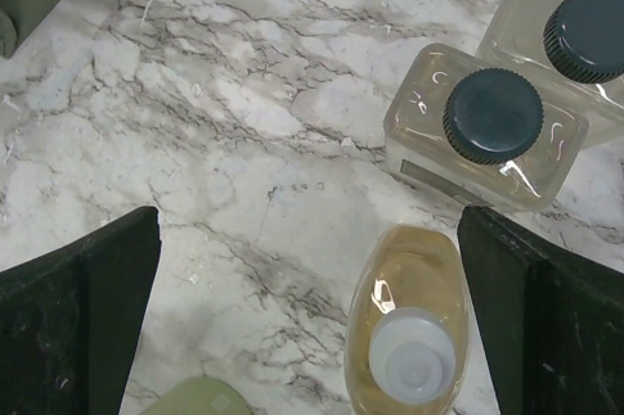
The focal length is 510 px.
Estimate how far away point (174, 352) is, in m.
0.364
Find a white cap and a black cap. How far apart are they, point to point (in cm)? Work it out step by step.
White cap: at (412, 356), depth ≈ 17.0 cm
Black cap: at (492, 121), depth ≈ 18.4 cm
Difference in the image plane ≈ 8.6 cm
Depth difference = 18.4 - 17.0 = 1.4 cm
Total distance = sqrt(difference in the image plane^2 + depth difference^2) = sqrt(8.6^2 + 1.4^2) = 8.7 cm
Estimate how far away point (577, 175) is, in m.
0.351
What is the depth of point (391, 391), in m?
0.172
